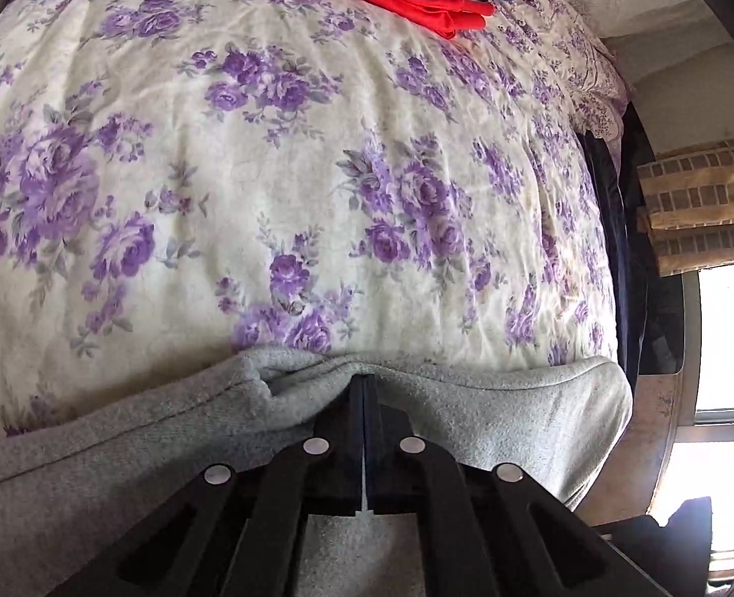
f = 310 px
Can you tell how far the surface at (x=328, y=242) is from the camera? A rough figure will do. Reply in plain English.
Answer:
Estimated at 11 centimeters.
Checking: how far is the surface at (x=328, y=242) from the surface at (x=145, y=429)? A rough figure will do. Reply in plain English.
Answer:
The distance is about 9 centimeters.
Of the surface at (x=371, y=417) and the surface at (x=409, y=496), which one is farther from the camera? Reply in plain English.
Answer:
Looks like the surface at (x=371, y=417).
Which object lies further away from the lens, the surface at (x=147, y=252) or the surface at (x=385, y=148)? Reply in plain English.
Answer:
It's the surface at (x=385, y=148).
What is the distance between the camera and the surface at (x=145, y=429)? A rough figure will do. Reply in plain English.
Answer:
Maybe 6 centimeters.
Report the point-to-point distance between the surface at (x=147, y=252) and the surface at (x=320, y=238). A rough figure will do. Reply in plain English.
Answer:
They're about 6 centimeters apart.
At what distance from the camera does the surface at (x=320, y=238) appear? A rough figure will do. Reply in plain English.
Answer:
Roughly 11 centimeters from the viewpoint.
